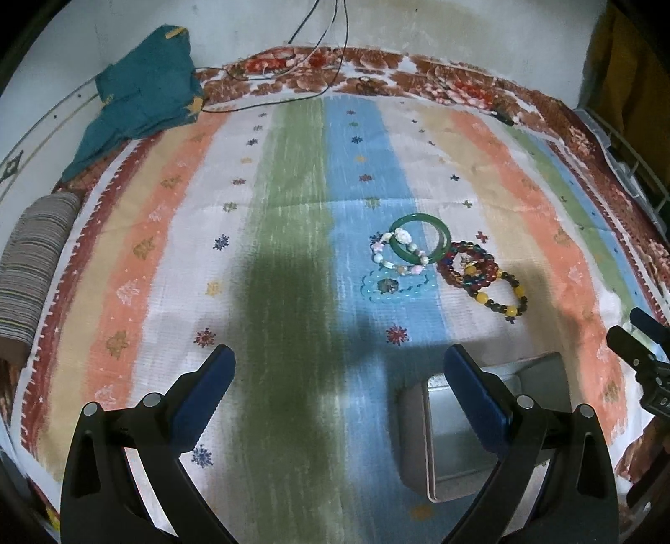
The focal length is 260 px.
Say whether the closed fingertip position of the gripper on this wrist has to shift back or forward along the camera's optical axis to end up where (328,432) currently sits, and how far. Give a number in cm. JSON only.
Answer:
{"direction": "forward", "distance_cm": 5.4}

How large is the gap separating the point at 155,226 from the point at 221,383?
0.317m

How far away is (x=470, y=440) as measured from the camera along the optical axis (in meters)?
0.178

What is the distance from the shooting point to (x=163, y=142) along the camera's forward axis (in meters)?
0.423

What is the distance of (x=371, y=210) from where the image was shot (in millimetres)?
320

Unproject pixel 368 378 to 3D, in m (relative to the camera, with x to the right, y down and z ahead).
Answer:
(0.026, 0.090, 0.213)

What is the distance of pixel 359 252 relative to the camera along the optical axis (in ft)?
0.939

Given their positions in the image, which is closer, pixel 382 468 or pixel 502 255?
pixel 382 468

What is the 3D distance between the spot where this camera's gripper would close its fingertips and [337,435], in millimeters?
111

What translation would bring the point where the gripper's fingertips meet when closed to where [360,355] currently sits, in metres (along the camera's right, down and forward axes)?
(0.019, 0.037, 0.094)

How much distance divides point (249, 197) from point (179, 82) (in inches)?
23.23

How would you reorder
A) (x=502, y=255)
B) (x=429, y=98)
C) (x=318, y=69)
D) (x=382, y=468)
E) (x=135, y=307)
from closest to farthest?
(x=382, y=468), (x=135, y=307), (x=502, y=255), (x=429, y=98), (x=318, y=69)

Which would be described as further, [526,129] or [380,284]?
[526,129]

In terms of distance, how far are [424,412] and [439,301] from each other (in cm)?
14.1

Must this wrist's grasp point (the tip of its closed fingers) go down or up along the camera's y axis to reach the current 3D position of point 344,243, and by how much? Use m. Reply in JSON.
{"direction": "up", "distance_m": 0.072}

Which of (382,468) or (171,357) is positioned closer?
(382,468)

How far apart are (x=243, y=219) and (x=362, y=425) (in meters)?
0.266

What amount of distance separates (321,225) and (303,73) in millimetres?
619

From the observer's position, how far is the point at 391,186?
345mm

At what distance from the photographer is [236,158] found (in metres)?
0.373

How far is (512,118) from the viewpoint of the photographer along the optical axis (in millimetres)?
577

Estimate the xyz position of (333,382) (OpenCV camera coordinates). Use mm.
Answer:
(-5, 91, 209)

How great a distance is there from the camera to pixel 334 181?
348 mm

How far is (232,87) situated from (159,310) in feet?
2.229

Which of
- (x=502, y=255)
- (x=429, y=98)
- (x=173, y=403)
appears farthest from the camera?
(x=429, y=98)

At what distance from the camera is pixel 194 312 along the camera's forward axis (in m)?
0.235

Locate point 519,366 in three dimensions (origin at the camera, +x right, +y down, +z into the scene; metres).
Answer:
(0.156, 0.078, 0.173)
